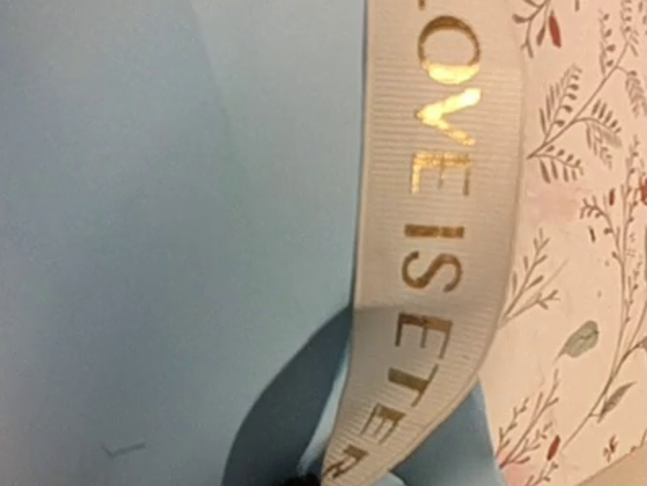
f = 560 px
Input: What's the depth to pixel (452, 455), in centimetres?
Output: I'd say 9.5 centimeters.
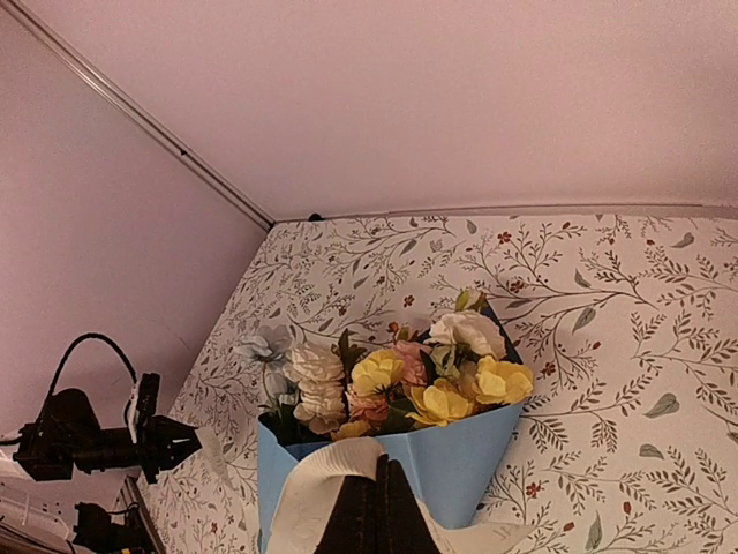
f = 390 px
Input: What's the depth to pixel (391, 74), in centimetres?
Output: I'd say 39.3 centimeters.
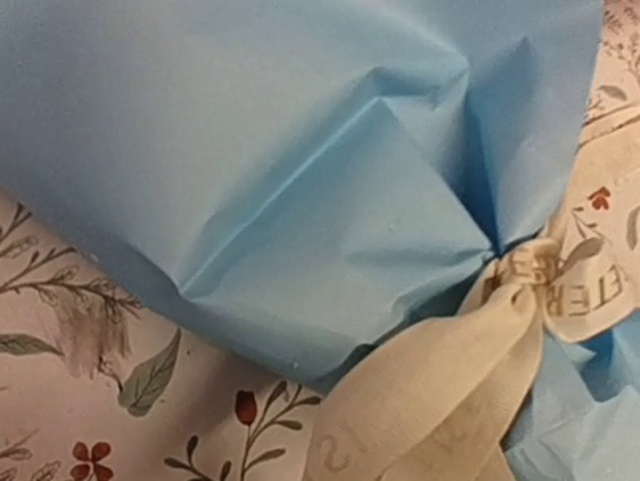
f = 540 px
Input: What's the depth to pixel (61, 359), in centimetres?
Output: I'd say 16.0 centimeters.
